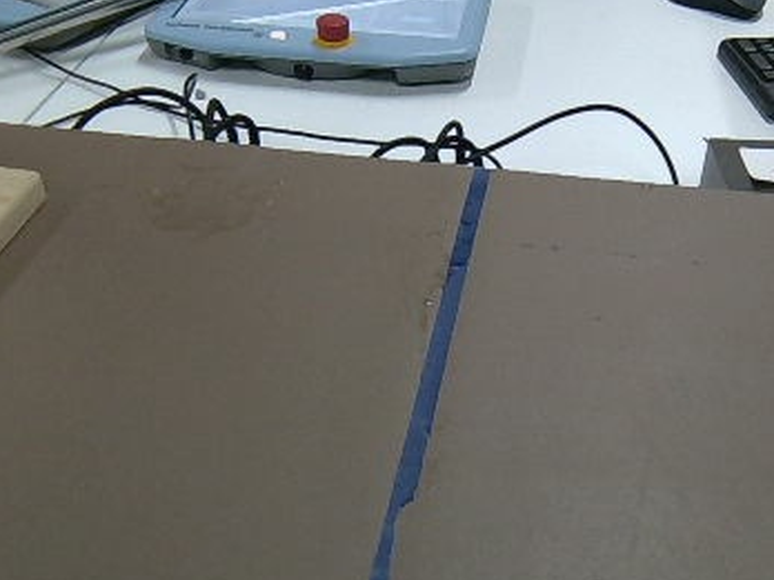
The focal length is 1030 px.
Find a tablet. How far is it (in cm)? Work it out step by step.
Position in the image: (296, 14)
Edge pixels: (157, 10), (483, 25)
Size in the image = √((483 − 157)² + (25 − 10)²) = 326 px
True size ≈ 29.8 cm
Depth = focal length × true size ÷ size in the image = 1030 × 29.8 ÷ 326 = 94.2 cm
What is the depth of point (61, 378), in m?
0.461
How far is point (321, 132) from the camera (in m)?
0.847
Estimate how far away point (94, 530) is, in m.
0.398
